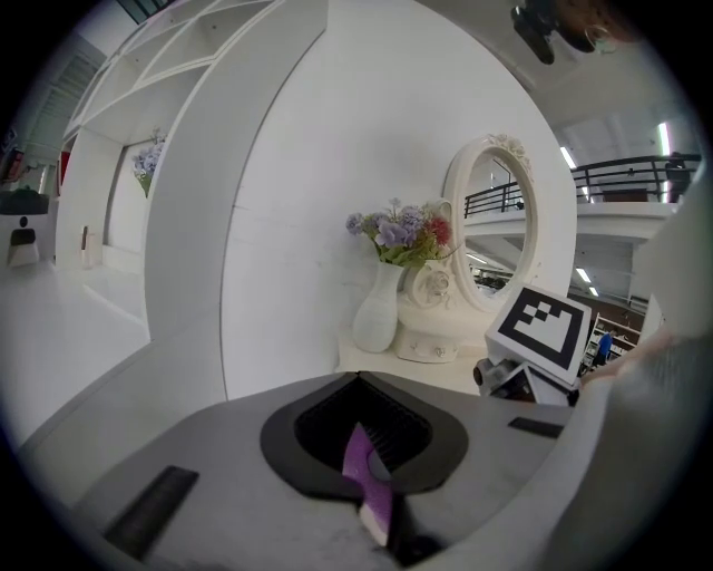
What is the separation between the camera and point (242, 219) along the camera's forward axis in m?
0.382

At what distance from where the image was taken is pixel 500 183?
49.2 cm

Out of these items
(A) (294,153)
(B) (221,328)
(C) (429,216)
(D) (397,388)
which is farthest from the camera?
(B) (221,328)

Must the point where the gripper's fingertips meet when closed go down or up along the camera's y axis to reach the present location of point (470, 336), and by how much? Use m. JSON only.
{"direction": "down", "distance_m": 0.072}

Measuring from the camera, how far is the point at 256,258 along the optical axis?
40.8cm

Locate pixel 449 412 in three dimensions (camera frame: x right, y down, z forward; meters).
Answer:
(0.039, 0.053, 0.056)

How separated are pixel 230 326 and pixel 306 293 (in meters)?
0.262

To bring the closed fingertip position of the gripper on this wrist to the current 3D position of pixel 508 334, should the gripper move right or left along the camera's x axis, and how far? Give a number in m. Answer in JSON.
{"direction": "right", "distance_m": 0.090}

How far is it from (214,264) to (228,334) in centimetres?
21.4

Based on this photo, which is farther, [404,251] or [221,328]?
[221,328]

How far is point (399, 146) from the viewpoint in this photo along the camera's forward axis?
39.8 centimetres

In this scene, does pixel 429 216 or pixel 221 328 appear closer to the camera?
pixel 429 216

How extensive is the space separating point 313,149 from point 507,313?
1.725ft

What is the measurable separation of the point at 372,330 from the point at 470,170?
55.8 cm

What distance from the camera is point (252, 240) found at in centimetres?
39.7

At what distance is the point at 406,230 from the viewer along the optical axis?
28.9 centimetres

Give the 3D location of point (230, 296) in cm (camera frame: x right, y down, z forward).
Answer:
(-36.2, 2.8, 41.1)

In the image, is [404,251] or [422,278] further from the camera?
[422,278]

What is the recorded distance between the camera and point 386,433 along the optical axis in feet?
0.240

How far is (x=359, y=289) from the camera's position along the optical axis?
47.0cm

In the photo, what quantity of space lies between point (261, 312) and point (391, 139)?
0.623 metres

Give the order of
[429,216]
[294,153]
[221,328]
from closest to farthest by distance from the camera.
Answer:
1. [429,216]
2. [294,153]
3. [221,328]

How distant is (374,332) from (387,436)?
28.2 cm

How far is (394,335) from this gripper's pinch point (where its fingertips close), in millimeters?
303

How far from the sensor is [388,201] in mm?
430

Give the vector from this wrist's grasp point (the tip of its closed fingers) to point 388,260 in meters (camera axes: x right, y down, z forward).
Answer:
(0.056, -0.107, 0.231)

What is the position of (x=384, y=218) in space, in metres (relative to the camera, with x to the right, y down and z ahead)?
(0.052, -0.127, 0.298)
